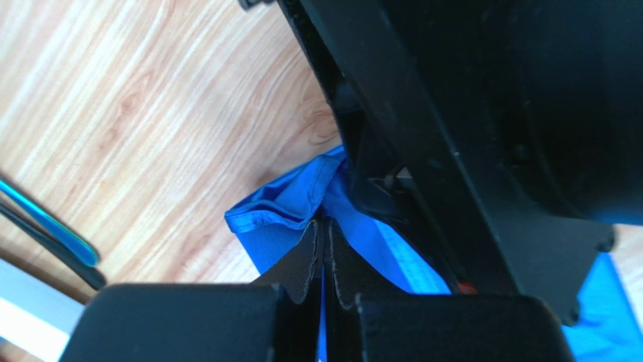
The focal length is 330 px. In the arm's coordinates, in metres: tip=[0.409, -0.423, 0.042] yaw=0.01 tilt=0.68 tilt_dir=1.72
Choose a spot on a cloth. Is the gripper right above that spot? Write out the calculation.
Cloth: pixel (269, 219)
Spot straight below the gripper: (330, 210)
Gap right in the image ≈ -0.025 m
Gap up in the image ≈ 0.003 m
Image right, in the arm's axes = (cos(yaw), sin(yaw)) = (cos(0.01), sin(0.01)) = (1.000, 0.010)
Image up, in the arm's axes = (-sin(yaw), cos(yaw)) = (-0.010, 1.000)
Move = gap right * image right + gap up * image up = -0.025 * (1.000, 0.010) + 0.003 * (-0.010, 1.000) = (-0.025, 0.003) m
New position = tip + move = (0.409, -0.423) + (-0.025, 0.003) = (0.384, -0.420) m
Length of the move = sqrt((-0.025)^2 + 0.003^2) = 0.025 m
Lined up (within 0.02 m)? 0.025 >= 0.02, so no
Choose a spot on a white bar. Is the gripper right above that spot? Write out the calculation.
White bar: pixel (41, 313)
Spot straight below the gripper: (330, 210)
Gap right in the image ≈ -0.161 m
Gap up in the image ≈ -0.060 m
Image right, in the arm's axes = (cos(yaw), sin(yaw)) = (cos(0.01), sin(0.01)) = (1.000, 0.010)
Image up, in the arm's axes = (-sin(yaw), cos(yaw)) = (-0.010, 1.000)
Move = gap right * image right + gap up * image up = -0.161 * (1.000, 0.010) + (-0.060) * (-0.010, 1.000) = (-0.160, -0.062) m
New position = tip + move = (0.409, -0.423) + (-0.160, -0.062) = (0.249, -0.485) m
Length of the move = sqrt((-0.160)^2 + (-0.062)^2) = 0.172 m
Lined up (within 0.02 m)? 0.172 >= 0.02, so no
